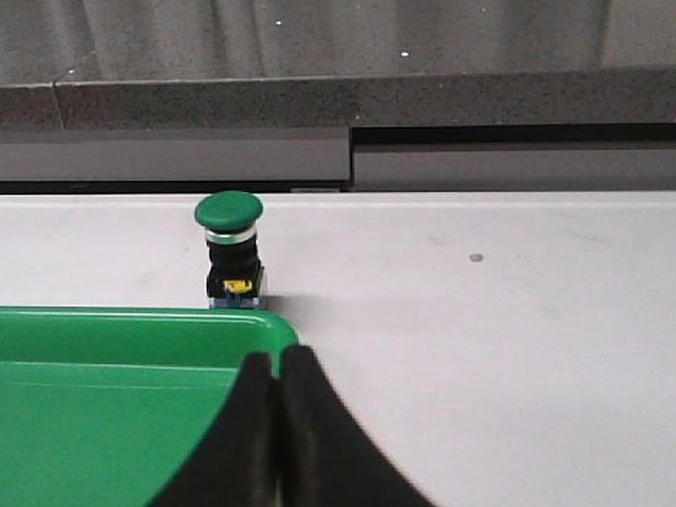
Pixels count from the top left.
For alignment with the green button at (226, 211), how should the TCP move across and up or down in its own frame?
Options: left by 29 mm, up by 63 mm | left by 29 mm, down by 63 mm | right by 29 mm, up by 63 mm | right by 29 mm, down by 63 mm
left by 29 mm, down by 63 mm

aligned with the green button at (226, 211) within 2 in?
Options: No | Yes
No

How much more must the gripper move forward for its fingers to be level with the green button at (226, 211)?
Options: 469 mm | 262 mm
262 mm

